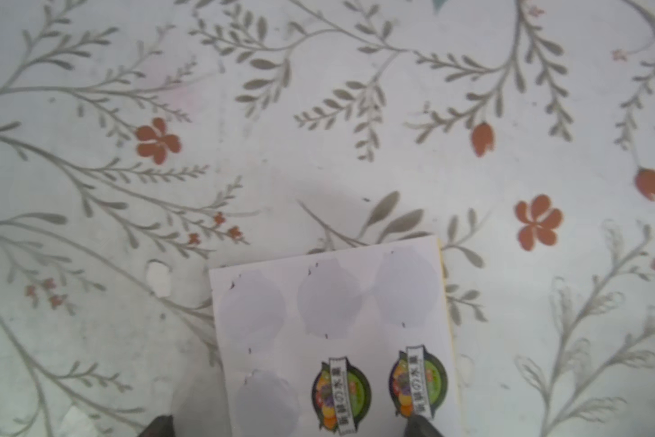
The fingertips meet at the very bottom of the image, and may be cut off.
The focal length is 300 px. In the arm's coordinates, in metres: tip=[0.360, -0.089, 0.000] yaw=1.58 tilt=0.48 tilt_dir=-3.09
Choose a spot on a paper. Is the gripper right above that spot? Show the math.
Paper: at (333, 324)
Where the gripper would land: (296, 431)
Error right in the image ≈ 0.011 m
Error up in the image ≈ 0.032 m
Image right, in the arm's axes = (cos(yaw), sin(yaw)) = (cos(1.58), sin(1.58)) = (-0.009, 1.000)
Image up, in the arm's axes = (-sin(yaw), cos(yaw)) = (-1.000, -0.009)
Move = error right × image right + error up × image up = 0.011 × (-0.009, 1.000) + 0.032 × (-1.000, -0.009) = (-0.032, 0.011) m
Target = tip + move = (0.360, -0.089) + (-0.032, 0.011) = (0.328, -0.078) m
Length of the move = √((-0.032)² + 0.011²) = 0.034 m
Lined up (within 0.02 m)? 0.034 ≥ 0.02, so no
